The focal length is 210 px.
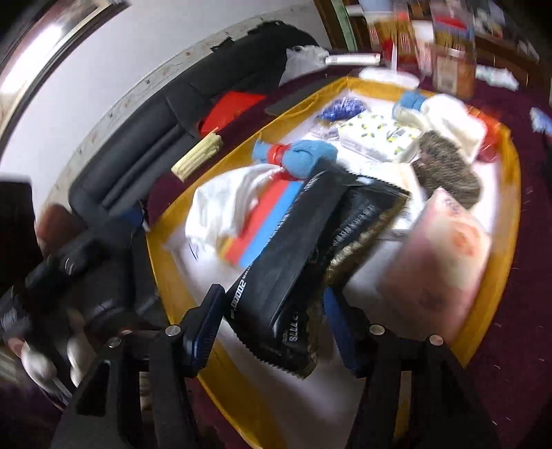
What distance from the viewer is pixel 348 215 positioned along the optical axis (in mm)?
108

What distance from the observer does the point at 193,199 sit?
0.171 m

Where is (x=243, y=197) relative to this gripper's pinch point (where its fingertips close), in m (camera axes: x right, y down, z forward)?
(-0.025, -0.062, 0.025)

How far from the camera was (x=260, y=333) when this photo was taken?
0.296 ft

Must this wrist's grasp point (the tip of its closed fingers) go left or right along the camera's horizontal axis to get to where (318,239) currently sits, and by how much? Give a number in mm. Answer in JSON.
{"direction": "right", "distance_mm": 20}

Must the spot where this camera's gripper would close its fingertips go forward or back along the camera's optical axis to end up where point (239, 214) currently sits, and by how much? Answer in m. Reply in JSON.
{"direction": "forward", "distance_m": 0.023}

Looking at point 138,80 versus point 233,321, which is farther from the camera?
point 138,80

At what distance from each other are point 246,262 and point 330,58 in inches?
18.90

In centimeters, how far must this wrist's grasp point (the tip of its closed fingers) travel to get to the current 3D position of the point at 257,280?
3.2

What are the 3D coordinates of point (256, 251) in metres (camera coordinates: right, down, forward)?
(-0.013, 0.013, 0.150)

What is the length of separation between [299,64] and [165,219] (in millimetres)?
887

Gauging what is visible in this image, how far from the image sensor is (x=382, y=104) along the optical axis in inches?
8.04

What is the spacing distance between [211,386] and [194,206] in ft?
0.448

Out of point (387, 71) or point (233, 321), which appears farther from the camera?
point (387, 71)

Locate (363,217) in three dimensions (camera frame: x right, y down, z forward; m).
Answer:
(0.046, -0.008, 0.104)

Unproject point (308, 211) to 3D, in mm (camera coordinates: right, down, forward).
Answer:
(18, -11, 112)

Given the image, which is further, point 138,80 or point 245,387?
point 138,80

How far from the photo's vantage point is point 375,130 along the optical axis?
0.164m

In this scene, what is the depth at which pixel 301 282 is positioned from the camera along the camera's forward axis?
0.096 metres

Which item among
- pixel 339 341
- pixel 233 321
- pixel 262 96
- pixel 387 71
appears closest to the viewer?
pixel 339 341

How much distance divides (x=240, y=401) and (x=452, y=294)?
12.6 cm

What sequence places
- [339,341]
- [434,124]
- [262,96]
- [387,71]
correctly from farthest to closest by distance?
1. [262,96]
2. [387,71]
3. [434,124]
4. [339,341]

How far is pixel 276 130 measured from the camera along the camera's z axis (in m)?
0.209

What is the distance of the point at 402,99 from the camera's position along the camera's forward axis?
0.163 metres

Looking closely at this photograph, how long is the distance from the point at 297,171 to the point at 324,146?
0.031m

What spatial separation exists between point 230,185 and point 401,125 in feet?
0.545

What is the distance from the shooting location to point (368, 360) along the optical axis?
0.203 ft
